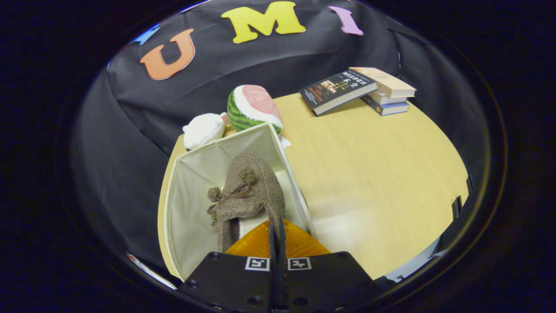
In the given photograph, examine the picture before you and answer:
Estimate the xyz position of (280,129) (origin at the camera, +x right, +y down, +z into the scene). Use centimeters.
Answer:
(-0.4, -8.6, 34.8)

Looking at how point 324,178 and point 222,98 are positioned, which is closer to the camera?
point 324,178

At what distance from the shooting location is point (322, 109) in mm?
413

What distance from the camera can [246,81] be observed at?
1.808ft

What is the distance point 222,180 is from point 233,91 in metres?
0.32

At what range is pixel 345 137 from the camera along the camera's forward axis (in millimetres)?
359

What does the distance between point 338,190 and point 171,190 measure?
316mm

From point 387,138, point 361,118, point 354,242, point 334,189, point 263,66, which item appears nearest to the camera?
point 354,242

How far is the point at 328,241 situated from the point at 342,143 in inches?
10.88

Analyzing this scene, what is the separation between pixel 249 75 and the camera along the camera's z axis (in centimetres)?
53.2

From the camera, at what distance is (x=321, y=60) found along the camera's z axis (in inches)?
20.25

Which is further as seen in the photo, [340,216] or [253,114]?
[253,114]

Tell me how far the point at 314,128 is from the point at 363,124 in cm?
16.4

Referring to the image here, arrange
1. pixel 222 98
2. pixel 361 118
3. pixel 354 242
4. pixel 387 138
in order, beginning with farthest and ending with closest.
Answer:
1. pixel 222 98
2. pixel 361 118
3. pixel 387 138
4. pixel 354 242

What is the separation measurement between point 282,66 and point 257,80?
0.15 m

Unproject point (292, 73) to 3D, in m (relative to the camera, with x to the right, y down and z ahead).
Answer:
(0.049, -0.482, 0.565)

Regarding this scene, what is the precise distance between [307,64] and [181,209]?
787mm

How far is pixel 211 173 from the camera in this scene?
0.26m

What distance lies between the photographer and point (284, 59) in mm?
493

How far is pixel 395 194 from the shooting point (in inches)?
8.60

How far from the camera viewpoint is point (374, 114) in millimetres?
393

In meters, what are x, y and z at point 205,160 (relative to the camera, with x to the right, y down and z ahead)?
(-0.142, 0.003, 0.231)

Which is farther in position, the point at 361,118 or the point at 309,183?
the point at 361,118
